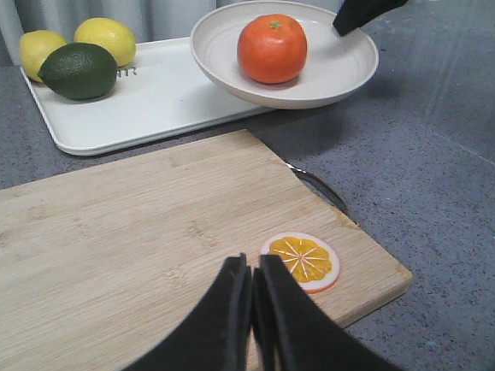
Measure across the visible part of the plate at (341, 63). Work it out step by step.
True size ≈ 19.2 cm
Edge pixels: (191, 50), (378, 59)
Size in pixels = √((378 - 191)² + (59 - 50)²) = 187 px
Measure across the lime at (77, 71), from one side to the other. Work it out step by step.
True size ≈ 6.4 cm
Edge pixels: (77, 43), (77, 99)
Size in pixels = 99 - 43 = 56 px
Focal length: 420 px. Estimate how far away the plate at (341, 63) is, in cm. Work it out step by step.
Distance from the camera = focal length × true size / size in pixels = 420 × 19.2 / 187 = 43.1 cm
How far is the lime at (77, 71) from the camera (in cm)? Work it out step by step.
Distance from the camera = focal length × true size / size in pixels = 420 × 6.4 / 56 = 48.0 cm
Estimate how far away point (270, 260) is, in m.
0.123
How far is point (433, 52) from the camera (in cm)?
74.4
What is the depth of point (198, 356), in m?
0.070
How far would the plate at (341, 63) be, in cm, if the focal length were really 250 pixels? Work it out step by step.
Distance from the camera = focal length × true size / size in pixels = 250 × 19.2 / 187 = 25.7 cm
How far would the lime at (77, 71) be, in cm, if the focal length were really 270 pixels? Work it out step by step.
Distance from the camera = focal length × true size / size in pixels = 270 × 6.4 / 56 = 30.9 cm
